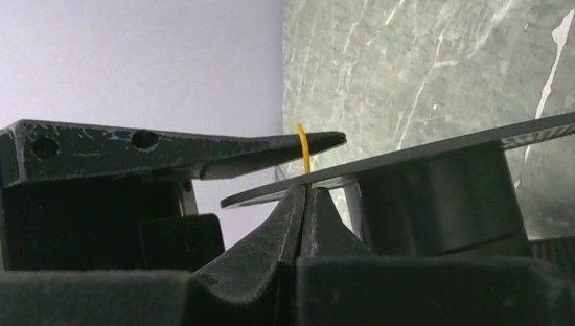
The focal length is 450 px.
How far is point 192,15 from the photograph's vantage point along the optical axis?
2.255 feet

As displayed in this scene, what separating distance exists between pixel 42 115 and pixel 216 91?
259 mm

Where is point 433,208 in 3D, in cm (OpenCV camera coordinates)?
(6.1, 1.9, 18.6)

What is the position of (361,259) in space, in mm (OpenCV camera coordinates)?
(6, 8, 36)

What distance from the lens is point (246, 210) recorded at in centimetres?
93.2

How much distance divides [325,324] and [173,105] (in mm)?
756

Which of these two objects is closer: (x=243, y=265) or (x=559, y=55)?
(x=243, y=265)

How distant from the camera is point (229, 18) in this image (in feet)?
2.317

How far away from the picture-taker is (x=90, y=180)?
17.6 cm

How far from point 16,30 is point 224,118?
1.056 ft

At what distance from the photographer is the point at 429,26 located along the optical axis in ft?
1.165

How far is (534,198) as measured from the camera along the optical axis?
0.929 feet

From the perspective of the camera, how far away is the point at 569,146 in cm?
25.1

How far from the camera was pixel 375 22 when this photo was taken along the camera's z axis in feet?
1.431

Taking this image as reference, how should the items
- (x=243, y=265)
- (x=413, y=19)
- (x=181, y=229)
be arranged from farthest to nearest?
1. (x=413, y=19)
2. (x=181, y=229)
3. (x=243, y=265)

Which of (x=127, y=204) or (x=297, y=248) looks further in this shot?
(x=127, y=204)

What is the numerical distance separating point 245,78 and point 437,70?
1.514 feet

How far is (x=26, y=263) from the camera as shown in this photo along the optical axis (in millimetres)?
158

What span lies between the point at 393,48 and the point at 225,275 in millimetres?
376

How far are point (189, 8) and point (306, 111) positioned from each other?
0.232 m

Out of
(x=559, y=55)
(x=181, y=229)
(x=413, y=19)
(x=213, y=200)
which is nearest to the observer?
(x=181, y=229)

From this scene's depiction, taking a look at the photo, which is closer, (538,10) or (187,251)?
(187,251)

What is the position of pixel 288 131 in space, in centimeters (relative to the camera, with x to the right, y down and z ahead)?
(0.2, -5.6, 79.6)
